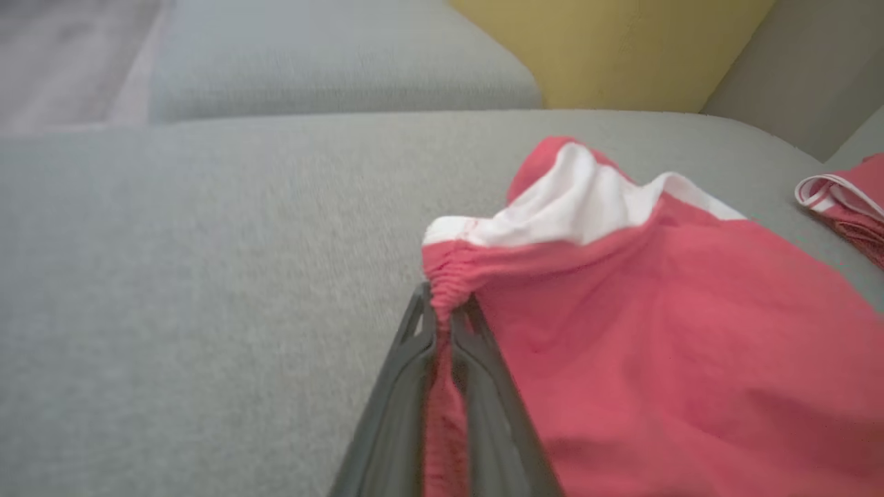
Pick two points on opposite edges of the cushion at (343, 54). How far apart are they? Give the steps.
Real size ≈ 52.2 cm
Edge pixels: (157, 61), (504, 48)
Size in the image = √((504 − 157)² + (61 − 48)²) = 347 px
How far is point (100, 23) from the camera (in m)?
1.279
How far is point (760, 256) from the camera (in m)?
0.125
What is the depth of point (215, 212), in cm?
18.0
